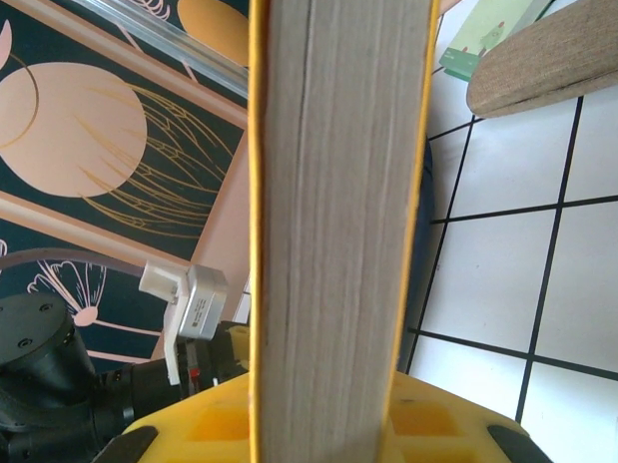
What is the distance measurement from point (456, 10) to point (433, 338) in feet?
1.311

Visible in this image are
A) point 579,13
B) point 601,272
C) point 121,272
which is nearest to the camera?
point 601,272

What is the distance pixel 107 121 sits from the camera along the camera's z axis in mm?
743

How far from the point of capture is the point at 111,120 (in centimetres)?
74.7

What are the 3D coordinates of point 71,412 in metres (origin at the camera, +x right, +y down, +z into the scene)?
(-0.149, 0.114, 0.244)

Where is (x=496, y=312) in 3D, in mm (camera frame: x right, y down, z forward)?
(128, 55, 265)

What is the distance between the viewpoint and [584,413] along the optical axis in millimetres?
196

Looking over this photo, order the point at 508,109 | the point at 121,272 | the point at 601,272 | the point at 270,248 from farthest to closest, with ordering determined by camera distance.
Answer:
1. the point at 121,272
2. the point at 508,109
3. the point at 601,272
4. the point at 270,248

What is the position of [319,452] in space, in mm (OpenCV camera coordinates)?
(1, 29, 51)

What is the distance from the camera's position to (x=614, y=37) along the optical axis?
0.754 ft

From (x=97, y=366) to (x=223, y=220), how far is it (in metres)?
0.353

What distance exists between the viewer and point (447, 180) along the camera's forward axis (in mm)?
365

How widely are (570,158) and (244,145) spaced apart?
0.684 meters

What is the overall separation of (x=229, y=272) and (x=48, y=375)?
58.0 centimetres

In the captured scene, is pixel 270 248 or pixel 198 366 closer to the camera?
pixel 270 248

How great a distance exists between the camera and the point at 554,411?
209 mm

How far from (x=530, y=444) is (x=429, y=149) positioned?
374 mm

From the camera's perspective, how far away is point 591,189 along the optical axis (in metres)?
0.241

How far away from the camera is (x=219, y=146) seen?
0.830 meters

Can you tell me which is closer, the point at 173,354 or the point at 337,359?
the point at 337,359

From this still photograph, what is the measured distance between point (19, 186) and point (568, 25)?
0.790 m

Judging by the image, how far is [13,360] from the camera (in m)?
0.208

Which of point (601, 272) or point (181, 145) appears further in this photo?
point (181, 145)
